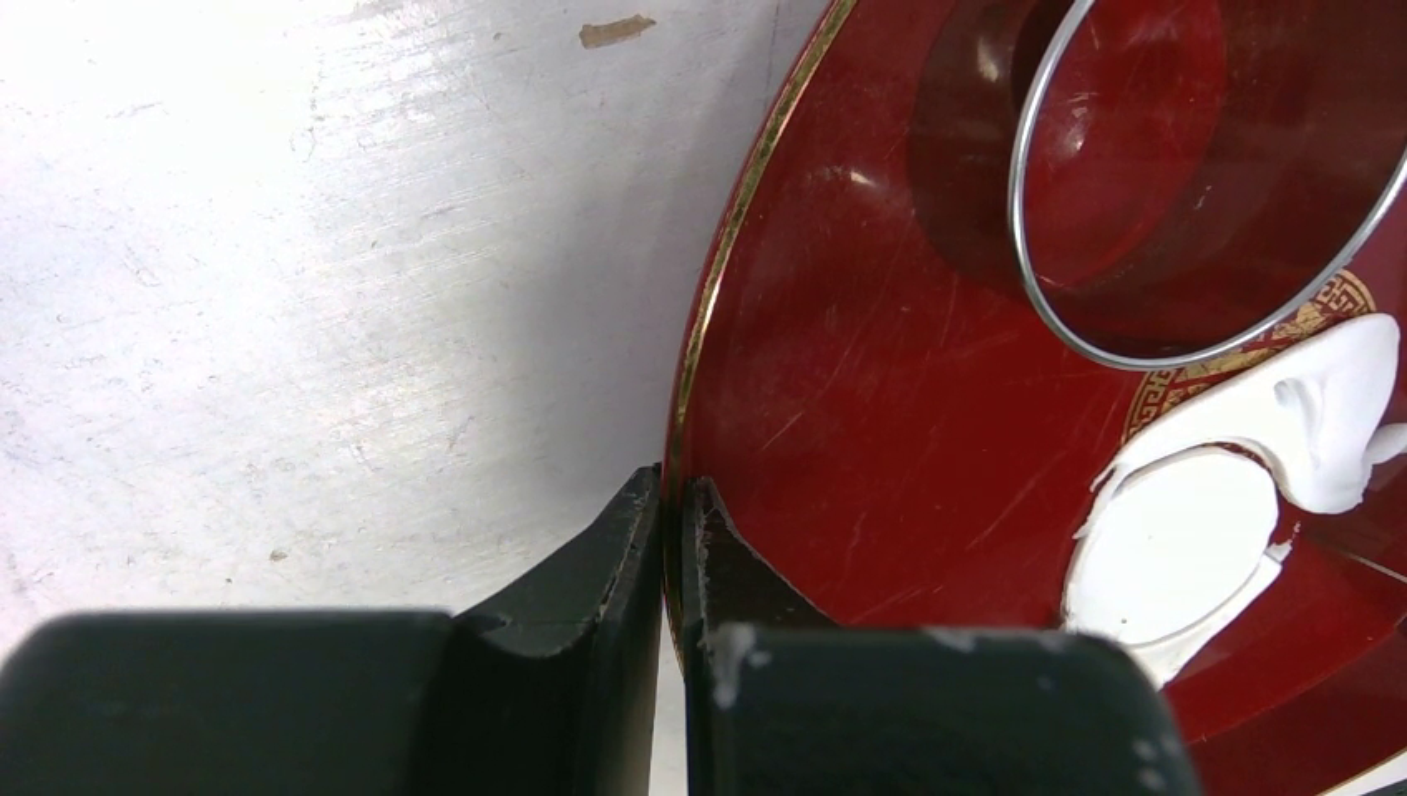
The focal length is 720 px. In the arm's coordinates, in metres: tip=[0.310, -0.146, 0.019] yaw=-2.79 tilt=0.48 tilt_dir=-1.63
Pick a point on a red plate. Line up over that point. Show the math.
Red plate: pixel (901, 430)
Where the gripper would land: (667, 465)
Error right in the image ~ 0.048 m
Error up in the image ~ 0.010 m
Image right, in the arm's axes = (cos(yaw), sin(yaw)) = (cos(-2.79), sin(-2.79)) = (-0.939, -0.344)
Image up, in the arm's axes = (-sin(yaw), cos(yaw)) = (0.344, -0.939)
Move = error right * image right + error up * image up = 0.048 * (-0.939, -0.344) + 0.010 * (0.344, -0.939) = (-0.042, -0.026) m
Goal = tip + move = (0.310, -0.146) + (-0.042, -0.026) = (0.268, -0.172) m
Length of the move = sqrt((-0.042)**2 + (-0.026)**2) = 0.049 m
Lined up already (within 0.02 m)? 0.049 >= 0.02, so no
